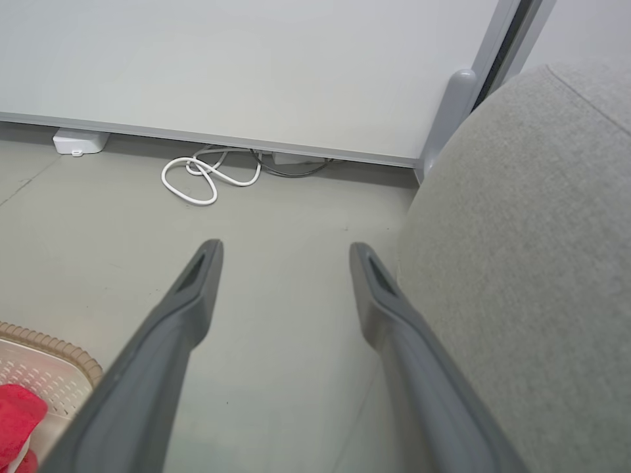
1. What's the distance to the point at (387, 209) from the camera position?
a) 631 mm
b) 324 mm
a
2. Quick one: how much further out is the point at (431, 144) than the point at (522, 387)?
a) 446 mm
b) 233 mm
a
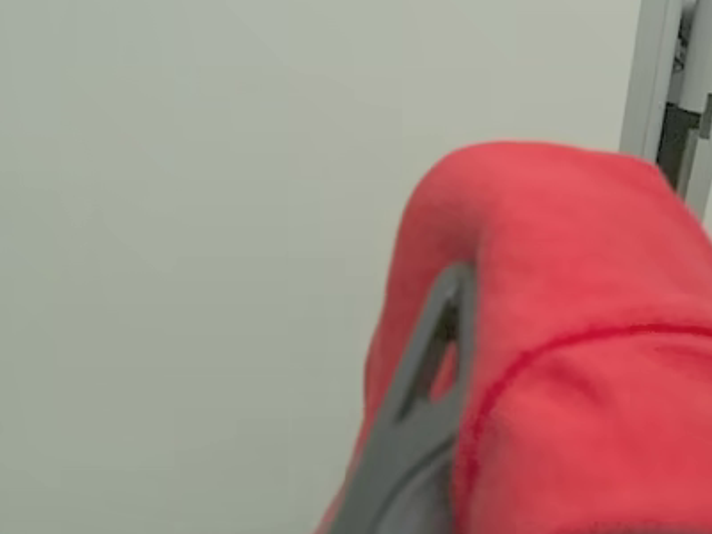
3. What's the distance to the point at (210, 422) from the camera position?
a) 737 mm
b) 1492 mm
a
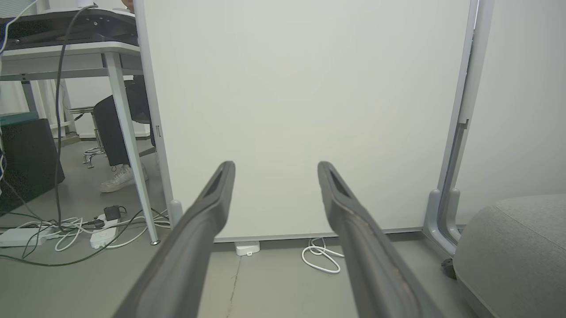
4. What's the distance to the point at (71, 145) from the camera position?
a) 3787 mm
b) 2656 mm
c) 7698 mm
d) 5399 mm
b
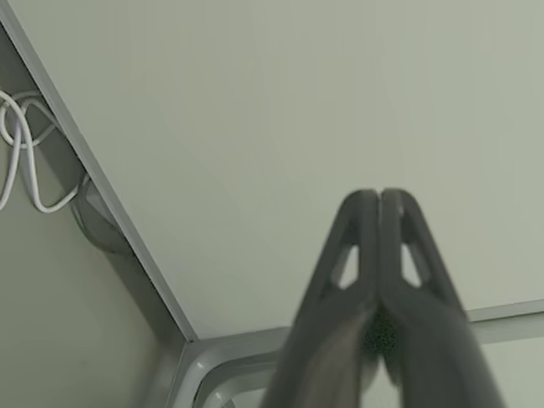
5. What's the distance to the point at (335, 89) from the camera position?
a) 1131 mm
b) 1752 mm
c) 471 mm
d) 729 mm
d
